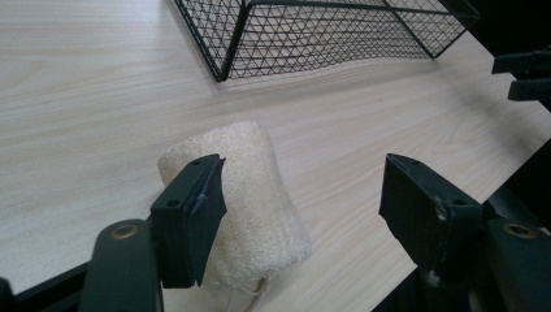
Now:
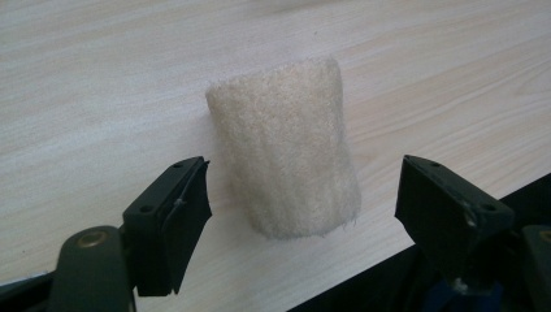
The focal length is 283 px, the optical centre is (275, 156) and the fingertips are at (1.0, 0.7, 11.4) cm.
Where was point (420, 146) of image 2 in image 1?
[354, 208]
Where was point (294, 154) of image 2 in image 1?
[241, 192]
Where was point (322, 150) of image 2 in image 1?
[265, 187]
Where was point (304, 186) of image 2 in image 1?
[253, 218]
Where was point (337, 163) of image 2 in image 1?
[279, 198]
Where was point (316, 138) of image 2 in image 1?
[258, 178]
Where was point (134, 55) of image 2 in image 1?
[88, 148]
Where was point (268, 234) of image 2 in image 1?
[224, 279]
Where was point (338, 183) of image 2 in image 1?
[284, 217]
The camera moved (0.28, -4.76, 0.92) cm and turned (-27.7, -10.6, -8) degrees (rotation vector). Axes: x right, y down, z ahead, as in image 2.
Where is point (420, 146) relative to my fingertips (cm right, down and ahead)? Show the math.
Same point in image 1: (354, 208)
Lens distortion: small
Without the rotation = (354, 208) rotated by (27.7, 10.6, 8) degrees = (419, 83)
Disparity in y = 83 − 146 = -63 px
Pixels from centre = 83 − 156 = -73 px
Depth = (focal length × move down − pixels from centre × move ahead) ÷ disparity = (283 × (-4.76) − (-73) × 0.92) ÷ (-63) = (-1347.08 − (-67.16)) ÷ (-63) = -1279.92 ÷ (-63) = 20.3 cm
Right of the camera = (x − centre x) × depth ÷ focal length = (420 − 275) × 20.3 ÷ 283 = 10.4 cm
Down from the camera = (y − centre y) × depth ÷ focal length = (146 − 156) × 20.3 ÷ 283 = -0.7 cm
Offset = (right, down, depth) − fingertips = (10.4, -0.7, 20.3) − (1.0, 0.7, 11.4) = (9.4, -1.4, 8.9) cm
Is that point where the fingertips would close? no
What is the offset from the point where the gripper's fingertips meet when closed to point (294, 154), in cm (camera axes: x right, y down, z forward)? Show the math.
Same point in image 1: (241, 192)
Lens distortion: small
Without the rotation = (241, 192) rotated by (27.7, 10.6, 8) degrees = (299, 49)
Disparity in y = 49 − 154 = -105 px
Pixels from centre = 49 − 156 = -107 px
Depth = (focal length × move down − pixels from centre × move ahead) ÷ disparity = (283 × (-4.76) − (-107) × 0.92) ÷ (-105) = (-1347.08 − (-98.44)) ÷ (-105) = -1248.64 ÷ (-105) = 11.9 cm
Right of the camera = (x − centre x) × depth ÷ focal length = (294 − 275) × 11.9 ÷ 283 = 0.8 cm
Down from the camera = (y − centre y) × depth ÷ focal length = (154 − 156) × 11.9 ÷ 283 = -0.1 cm
Offset = (right, down, depth) − fingertips = (0.8, -0.1, 11.9) − (1.0, 0.7, 11.4) = (-0.2, -0.8, 0.5) cm
Is that point where the fingertips would close? maybe
